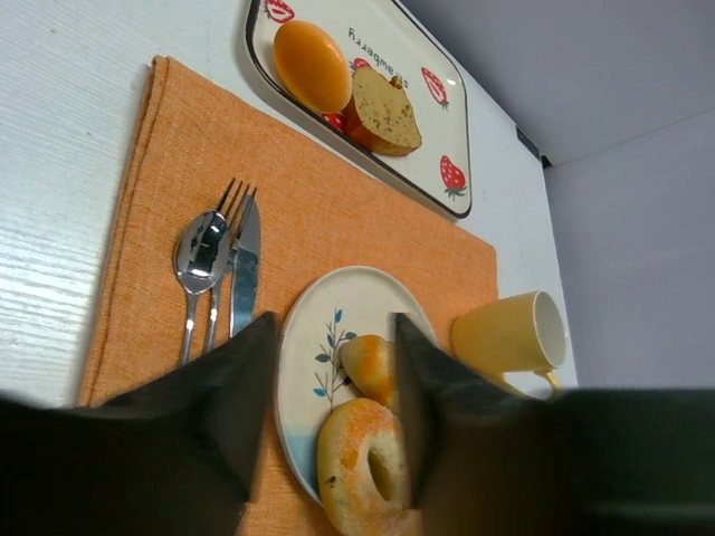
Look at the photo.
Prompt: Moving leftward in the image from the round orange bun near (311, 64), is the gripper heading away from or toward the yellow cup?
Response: away from

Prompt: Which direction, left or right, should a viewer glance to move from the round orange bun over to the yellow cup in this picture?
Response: right

